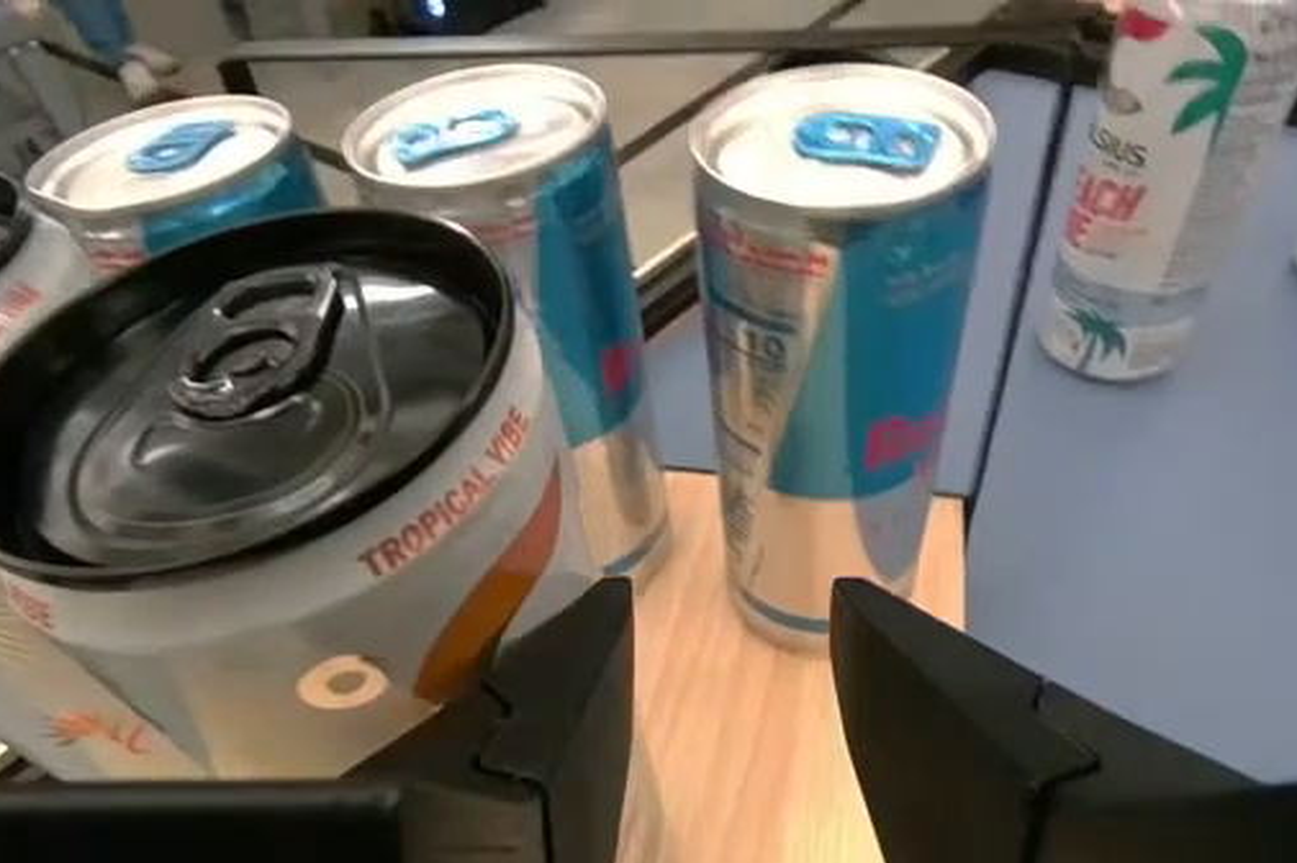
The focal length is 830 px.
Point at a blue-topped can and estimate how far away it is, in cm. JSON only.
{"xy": [191, 168], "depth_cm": 16.6}
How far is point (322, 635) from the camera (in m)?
0.082
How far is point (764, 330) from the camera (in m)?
0.158
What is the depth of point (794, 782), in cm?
20.9
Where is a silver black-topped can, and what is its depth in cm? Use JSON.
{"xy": [265, 486], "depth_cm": 8.2}
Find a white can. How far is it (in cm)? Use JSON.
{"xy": [1213, 55], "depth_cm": 24.7}
